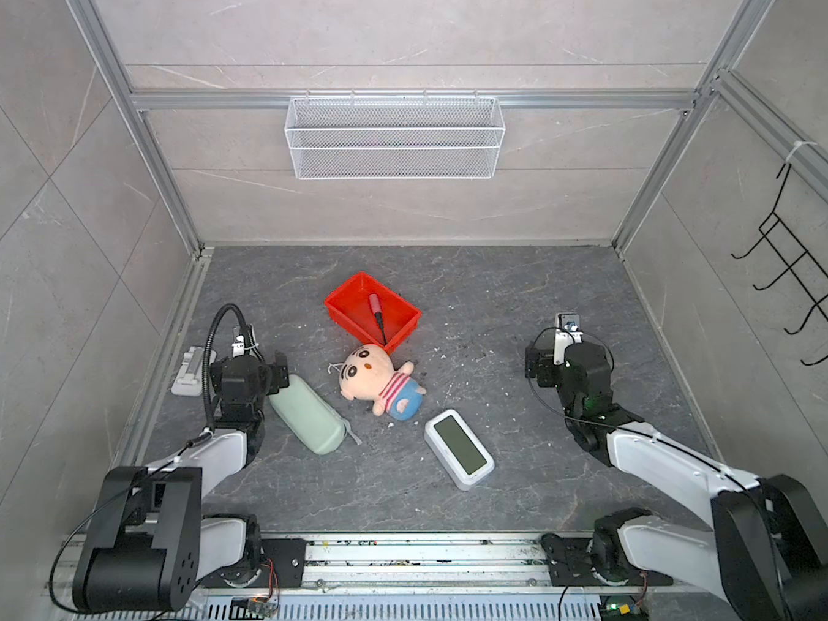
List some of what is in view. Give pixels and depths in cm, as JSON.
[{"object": "white digital clock", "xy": [468, 462], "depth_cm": 81.7}]
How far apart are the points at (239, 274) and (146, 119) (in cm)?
41.5
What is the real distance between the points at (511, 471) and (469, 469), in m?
0.102
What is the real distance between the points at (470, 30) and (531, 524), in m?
0.921
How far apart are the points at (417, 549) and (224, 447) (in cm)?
40.7
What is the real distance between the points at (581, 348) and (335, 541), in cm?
53.6
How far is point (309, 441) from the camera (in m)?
0.869
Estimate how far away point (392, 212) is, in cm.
119.9
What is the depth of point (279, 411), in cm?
89.7
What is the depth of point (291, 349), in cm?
102.4
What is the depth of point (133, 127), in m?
0.962
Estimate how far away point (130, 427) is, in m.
0.959
